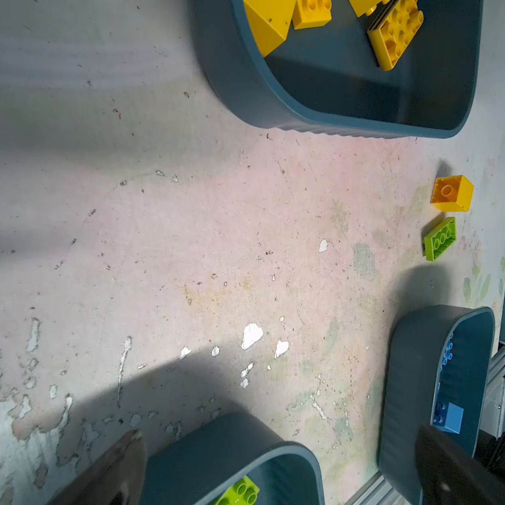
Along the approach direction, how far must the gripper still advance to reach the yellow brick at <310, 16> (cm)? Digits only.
19.4

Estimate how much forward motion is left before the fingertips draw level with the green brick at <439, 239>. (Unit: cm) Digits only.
29.3

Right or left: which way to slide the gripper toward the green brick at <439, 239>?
right

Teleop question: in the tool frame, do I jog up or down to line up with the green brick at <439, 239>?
down

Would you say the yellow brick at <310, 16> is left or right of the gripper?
right

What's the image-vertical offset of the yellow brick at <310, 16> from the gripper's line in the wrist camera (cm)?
up 15.0

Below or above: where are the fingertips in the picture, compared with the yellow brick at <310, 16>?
below

